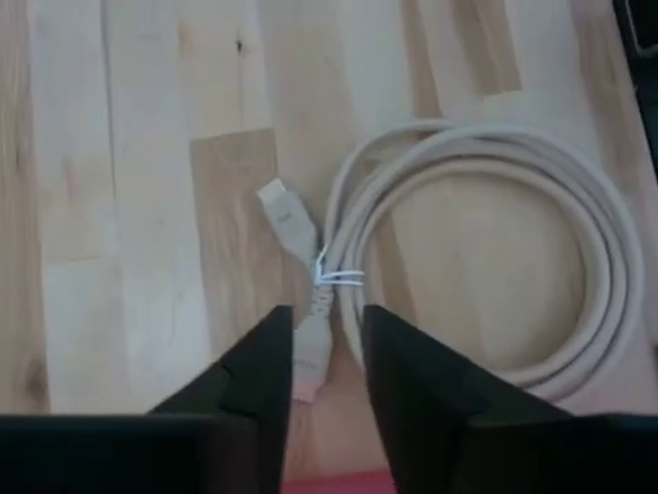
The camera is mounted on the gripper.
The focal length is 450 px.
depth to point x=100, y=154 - 234 millimeters.
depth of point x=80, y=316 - 223 millimeters.
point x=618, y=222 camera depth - 221 millimeters.
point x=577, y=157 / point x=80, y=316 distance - 259 millimeters.
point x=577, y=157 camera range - 217 millimeters.
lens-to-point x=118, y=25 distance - 244 millimeters.
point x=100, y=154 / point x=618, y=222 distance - 265 millimeters.
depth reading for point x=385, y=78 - 241 millimeters.
